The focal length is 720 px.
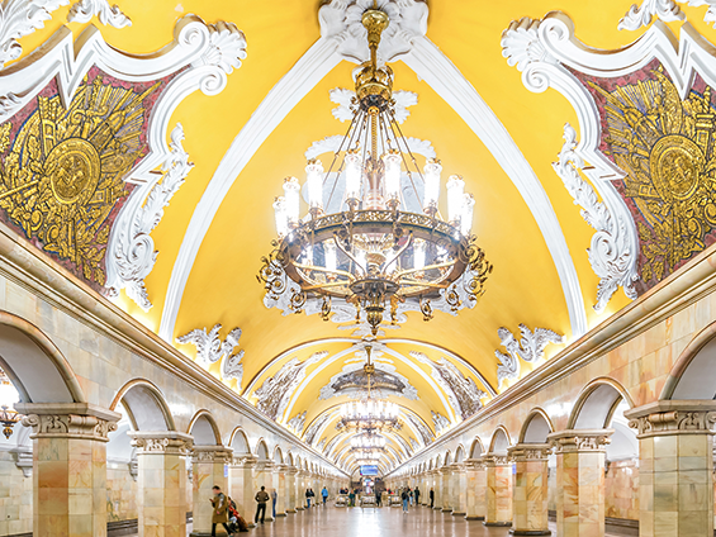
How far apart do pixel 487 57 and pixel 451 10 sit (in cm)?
78

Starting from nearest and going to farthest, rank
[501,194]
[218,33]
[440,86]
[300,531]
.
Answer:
[218,33] < [440,86] < [501,194] < [300,531]

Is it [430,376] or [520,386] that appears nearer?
[520,386]

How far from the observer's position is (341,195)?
1192 centimetres

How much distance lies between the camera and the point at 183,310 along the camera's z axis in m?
12.6

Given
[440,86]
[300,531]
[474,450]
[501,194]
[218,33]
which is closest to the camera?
[218,33]

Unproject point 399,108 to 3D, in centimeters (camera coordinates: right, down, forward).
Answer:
(56, -213, 963)

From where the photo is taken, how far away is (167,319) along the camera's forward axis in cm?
1189

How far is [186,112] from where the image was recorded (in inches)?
342

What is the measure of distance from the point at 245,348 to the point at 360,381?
12246mm

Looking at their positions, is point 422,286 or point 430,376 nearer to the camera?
point 422,286

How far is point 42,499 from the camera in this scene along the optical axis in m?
8.59

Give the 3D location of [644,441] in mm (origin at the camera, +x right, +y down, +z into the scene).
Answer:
(3666, 2214, 9121)

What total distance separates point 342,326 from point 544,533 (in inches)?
298

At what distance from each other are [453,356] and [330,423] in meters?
20.7

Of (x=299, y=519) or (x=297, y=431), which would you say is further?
(x=297, y=431)

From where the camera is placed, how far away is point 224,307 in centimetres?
1391

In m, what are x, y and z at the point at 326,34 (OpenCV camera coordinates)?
(-0.35, -2.63, 8.18)

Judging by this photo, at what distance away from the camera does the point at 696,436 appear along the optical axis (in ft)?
28.0

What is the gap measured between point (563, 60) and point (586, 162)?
158cm

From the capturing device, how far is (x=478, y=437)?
21633mm

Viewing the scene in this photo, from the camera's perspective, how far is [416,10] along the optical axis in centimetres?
774

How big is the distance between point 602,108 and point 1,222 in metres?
6.31
